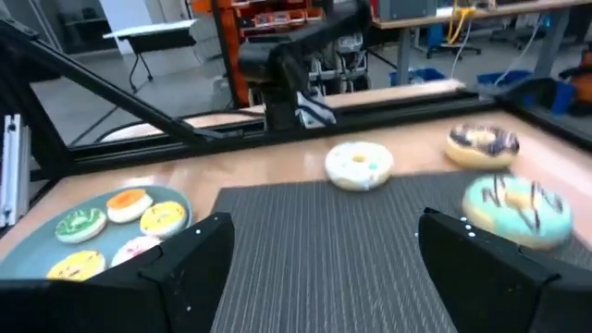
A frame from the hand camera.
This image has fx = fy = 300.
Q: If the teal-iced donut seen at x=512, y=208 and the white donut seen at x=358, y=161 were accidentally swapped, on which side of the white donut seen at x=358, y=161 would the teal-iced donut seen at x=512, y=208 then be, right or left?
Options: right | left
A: left
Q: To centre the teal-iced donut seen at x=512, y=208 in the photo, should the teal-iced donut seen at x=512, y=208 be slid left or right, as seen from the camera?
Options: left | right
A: left
